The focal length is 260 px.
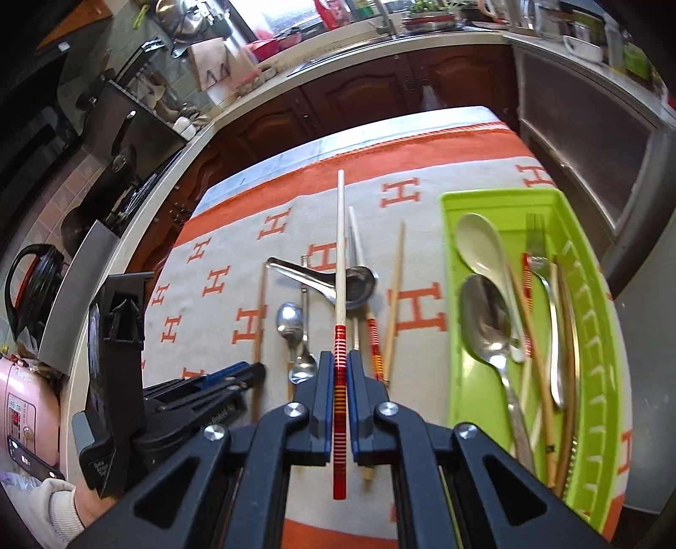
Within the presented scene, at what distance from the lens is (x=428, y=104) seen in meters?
0.651

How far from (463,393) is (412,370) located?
0.043m

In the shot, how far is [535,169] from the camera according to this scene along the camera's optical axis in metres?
0.219

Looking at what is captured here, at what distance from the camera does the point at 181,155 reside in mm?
620

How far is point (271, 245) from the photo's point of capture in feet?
1.058

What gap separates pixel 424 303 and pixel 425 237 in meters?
0.071

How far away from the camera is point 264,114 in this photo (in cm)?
72.4

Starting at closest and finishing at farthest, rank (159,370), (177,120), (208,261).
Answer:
(159,370)
(208,261)
(177,120)

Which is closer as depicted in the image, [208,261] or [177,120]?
[208,261]

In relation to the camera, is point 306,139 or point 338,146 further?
point 306,139

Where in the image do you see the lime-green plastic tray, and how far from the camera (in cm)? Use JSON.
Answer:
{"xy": [454, 346], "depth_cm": 13.4}

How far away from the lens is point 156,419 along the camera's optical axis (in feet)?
0.347

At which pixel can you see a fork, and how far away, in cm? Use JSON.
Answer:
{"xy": [536, 245], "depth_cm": 17.2}

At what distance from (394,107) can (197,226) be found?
2.371 feet

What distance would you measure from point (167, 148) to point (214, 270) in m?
0.792

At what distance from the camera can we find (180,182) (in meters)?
0.603

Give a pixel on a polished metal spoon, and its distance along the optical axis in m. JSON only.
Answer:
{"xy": [483, 321], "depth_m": 0.156}

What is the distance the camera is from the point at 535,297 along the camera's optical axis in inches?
6.39

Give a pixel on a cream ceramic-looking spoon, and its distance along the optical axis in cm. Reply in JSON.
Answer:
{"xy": [479, 245], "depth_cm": 18.6}

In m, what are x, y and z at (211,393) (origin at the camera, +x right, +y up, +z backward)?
(-0.087, -0.070, -0.152)

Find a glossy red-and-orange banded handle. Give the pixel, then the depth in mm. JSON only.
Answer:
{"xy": [340, 380], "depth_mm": 107}

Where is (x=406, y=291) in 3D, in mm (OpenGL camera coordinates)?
(58, 0, -216)
